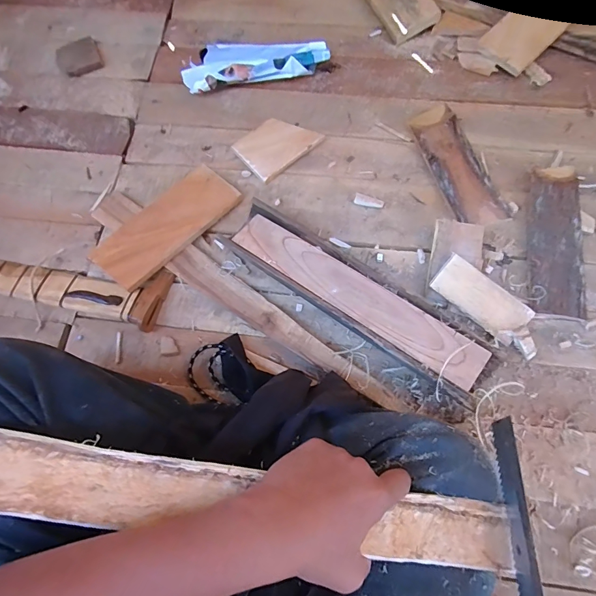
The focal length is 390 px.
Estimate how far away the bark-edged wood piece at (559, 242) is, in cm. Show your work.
Edge pixels: (549, 168), (558, 315)
Actual size ≈ 22.6 cm
Size in pixels = √((558 − 549)² + (315 − 168)²) = 147 px
Distance = focal length × actual size ÷ size in pixels = 390 × 22.6 ÷ 147 = 60.0 cm
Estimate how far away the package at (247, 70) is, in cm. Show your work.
Edge pixels: (181, 73), (330, 50)
Actual size ≈ 27.9 cm
Size in pixels = √((330 − 181)² + (73 − 50)²) = 151 px
Distance = focal length × actual size ÷ size in pixels = 390 × 27.9 ÷ 151 = 72.1 cm
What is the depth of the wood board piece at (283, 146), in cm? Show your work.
Edge pixels: (255, 176), (315, 131)
Actual size ≈ 13.1 cm
Size in pixels = √((315 − 255)² + (176 − 131)²) = 75 px
Distance = focal length × actual size ÷ size in pixels = 390 × 13.1 ÷ 75 = 68.1 cm
